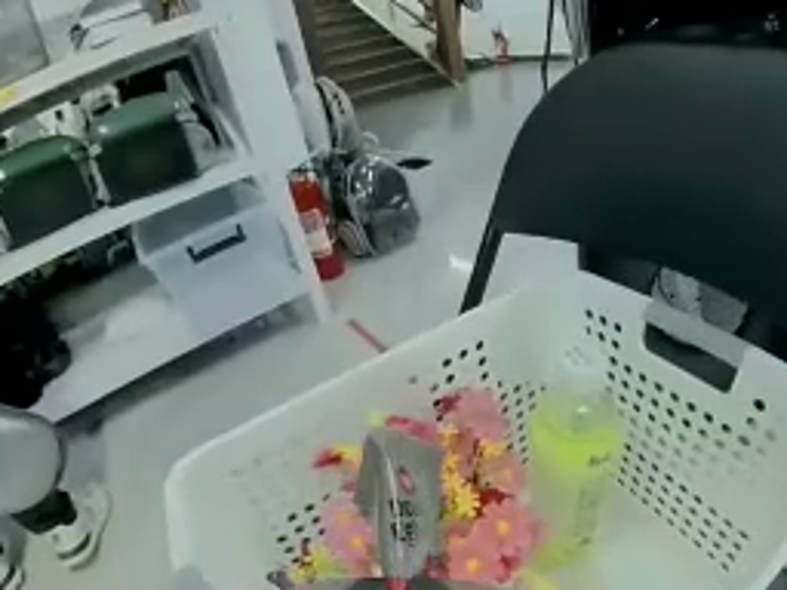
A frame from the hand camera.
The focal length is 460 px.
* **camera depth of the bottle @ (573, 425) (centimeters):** 28
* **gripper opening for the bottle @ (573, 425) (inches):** 2
